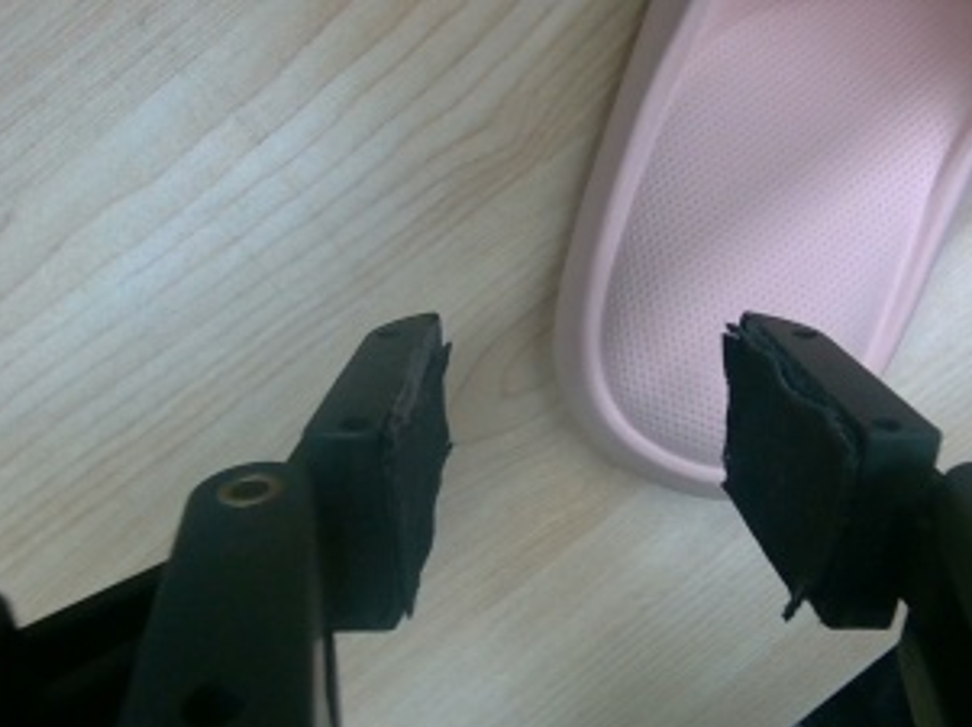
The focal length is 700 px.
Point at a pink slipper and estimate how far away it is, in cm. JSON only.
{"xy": [812, 111], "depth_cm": 20.2}
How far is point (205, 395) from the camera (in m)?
0.201
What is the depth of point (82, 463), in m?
0.200
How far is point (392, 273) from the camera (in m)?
0.201
